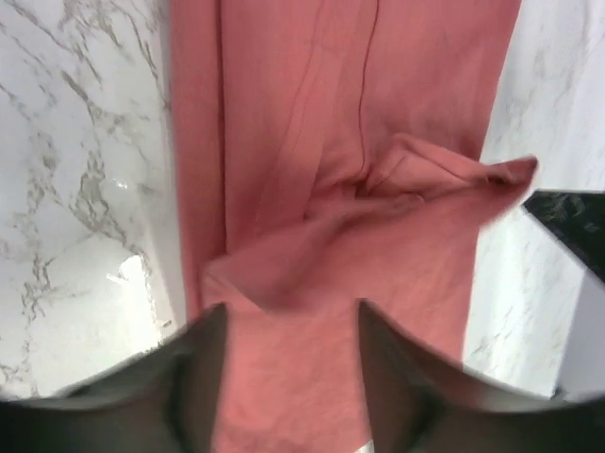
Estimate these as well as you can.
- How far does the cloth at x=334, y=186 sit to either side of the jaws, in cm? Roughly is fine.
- 2cm to the right
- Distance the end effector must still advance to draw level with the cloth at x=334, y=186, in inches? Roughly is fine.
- 3in
